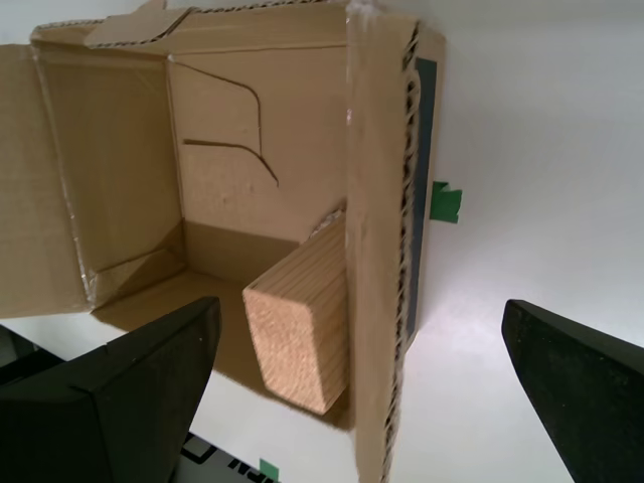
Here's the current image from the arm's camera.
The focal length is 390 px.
the spot at 464,363/the spot at 365,362 farther from lens	spot at 464,363
camera-to-spot at 239,337 distance (centimetres)	28.5
the spot at 615,432 camera range (centimetres)	7.1
the spot at 229,416 observed depth (centimetres)	44.4
the spot at 569,398 or the spot at 142,254 nearer camera	spot at 569,398
the spot at 142,254–the spot at 569,398 distance (centimetres)	33.0
